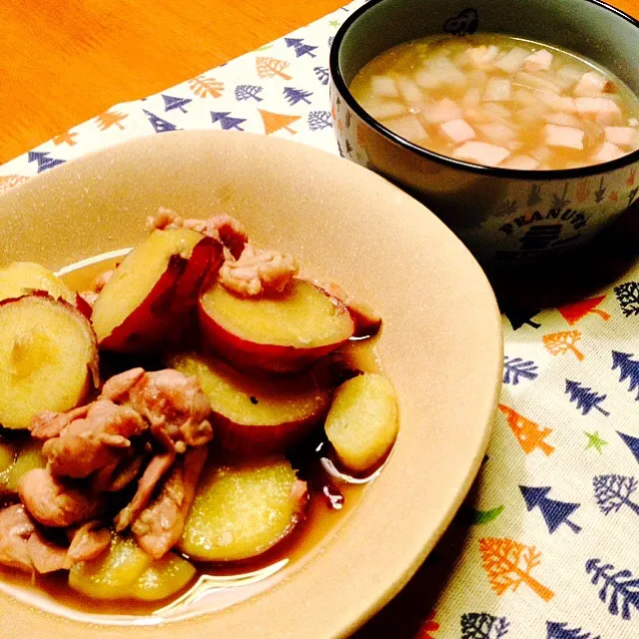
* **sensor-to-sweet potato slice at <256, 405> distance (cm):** 29.6
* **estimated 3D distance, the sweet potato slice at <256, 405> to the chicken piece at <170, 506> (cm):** 3.8
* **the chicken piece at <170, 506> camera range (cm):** 27.8
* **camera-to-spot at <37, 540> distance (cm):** 28.0
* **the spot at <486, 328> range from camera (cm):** 30.3
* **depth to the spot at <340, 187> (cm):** 35.4
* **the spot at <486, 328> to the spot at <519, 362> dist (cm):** 4.3
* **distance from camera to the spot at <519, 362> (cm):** 34.1
